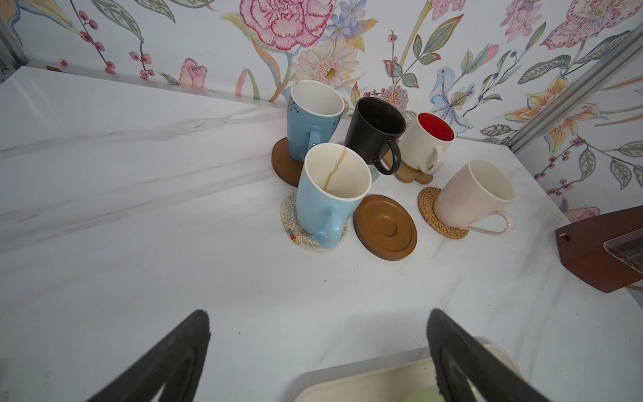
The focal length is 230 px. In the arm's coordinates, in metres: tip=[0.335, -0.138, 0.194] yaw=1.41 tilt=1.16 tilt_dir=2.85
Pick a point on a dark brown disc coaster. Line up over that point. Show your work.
Dark brown disc coaster: pixel (382, 222)
Going straight down, the gripper lands at: (270, 362)
Error right in the picture ≈ 0.158 m
Error up in the picture ≈ 0.179 m
Picture right, in the arm's axes = (cos(yaw), sin(yaw)) = (cos(1.41), sin(1.41)) = (0.160, 0.987)
Picture up, in the arm's axes = (-sin(yaw), cos(yaw)) = (-0.987, 0.160)
Move = error right × picture right + error up × picture up = 0.158 × (0.160, 0.987) + 0.179 × (-0.987, 0.160) = (-0.151, 0.185) m
New position = tip + move = (0.335, -0.138) + (-0.151, 0.185) = (0.184, 0.047) m
Distance to move = √((-0.151)² + 0.185²) = 0.239 m
Lined up before moving (within 0.02 m)? 0.239 ≥ 0.02, so no
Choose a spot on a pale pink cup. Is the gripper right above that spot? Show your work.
Pale pink cup: pixel (476, 193)
Going straight down, the gripper lands at: (270, 362)
Error right in the picture ≈ 0.268 m
Error up in the picture ≈ 0.190 m
Picture right, in the arm's axes = (cos(yaw), sin(yaw)) = (cos(1.41), sin(1.41)) = (0.160, 0.987)
Picture up, in the arm's axes = (-sin(yaw), cos(yaw)) = (-0.987, 0.160)
Move = error right × picture right + error up × picture up = 0.268 × (0.160, 0.987) + 0.190 × (-0.987, 0.160) = (-0.145, 0.295) m
New position = tip + move = (0.335, -0.138) + (-0.145, 0.295) = (0.190, 0.157) m
Distance to move = √((-0.145)² + 0.295²) = 0.329 m
Lined up (within 0.02 m)? 0.329 ≥ 0.02, so no
